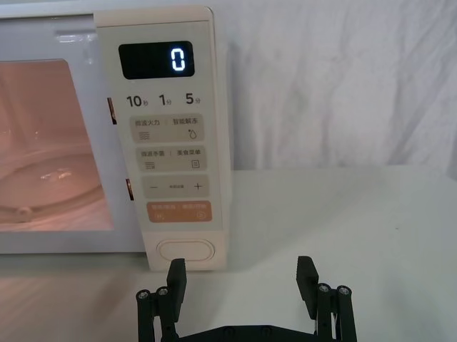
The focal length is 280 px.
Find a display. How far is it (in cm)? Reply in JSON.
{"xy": [157, 59], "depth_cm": 19.9}
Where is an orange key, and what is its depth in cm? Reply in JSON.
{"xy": [179, 212], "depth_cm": 25.7}
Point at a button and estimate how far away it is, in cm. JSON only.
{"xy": [186, 250], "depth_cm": 27.8}
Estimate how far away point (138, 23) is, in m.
0.188
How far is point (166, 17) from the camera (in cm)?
18.6
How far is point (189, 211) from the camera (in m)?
0.257
